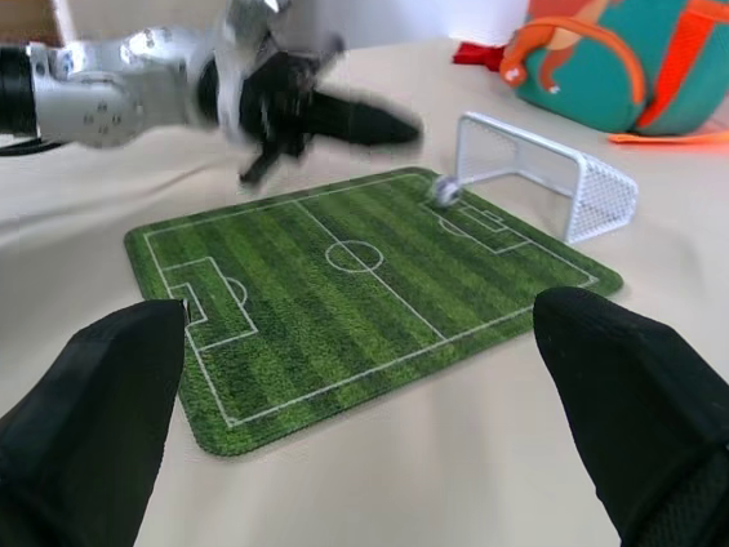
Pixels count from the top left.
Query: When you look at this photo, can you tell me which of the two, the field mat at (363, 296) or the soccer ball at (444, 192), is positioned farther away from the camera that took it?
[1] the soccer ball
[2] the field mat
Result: 1
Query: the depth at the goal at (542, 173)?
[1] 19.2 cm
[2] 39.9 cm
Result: 2
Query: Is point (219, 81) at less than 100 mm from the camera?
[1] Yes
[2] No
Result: 2
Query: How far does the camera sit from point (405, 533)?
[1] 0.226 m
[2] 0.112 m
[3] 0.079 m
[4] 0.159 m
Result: 4
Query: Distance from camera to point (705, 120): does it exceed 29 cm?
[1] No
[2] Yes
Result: 2
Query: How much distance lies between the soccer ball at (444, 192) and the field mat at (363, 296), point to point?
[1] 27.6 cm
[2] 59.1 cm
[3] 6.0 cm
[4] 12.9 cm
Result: 4
